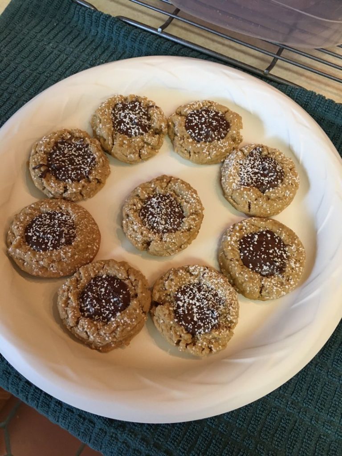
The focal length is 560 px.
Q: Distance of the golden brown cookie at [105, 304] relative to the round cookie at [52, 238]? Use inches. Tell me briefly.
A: Roughly 2.2 in.
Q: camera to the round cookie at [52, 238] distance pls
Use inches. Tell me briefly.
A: About 14.6 in.
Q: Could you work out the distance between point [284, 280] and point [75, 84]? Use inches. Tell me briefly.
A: approx 8.2 in
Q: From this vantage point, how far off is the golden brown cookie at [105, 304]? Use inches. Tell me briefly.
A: Depth: 14.2 in.
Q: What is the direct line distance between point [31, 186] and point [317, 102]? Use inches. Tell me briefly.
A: Looks like 8.9 in.
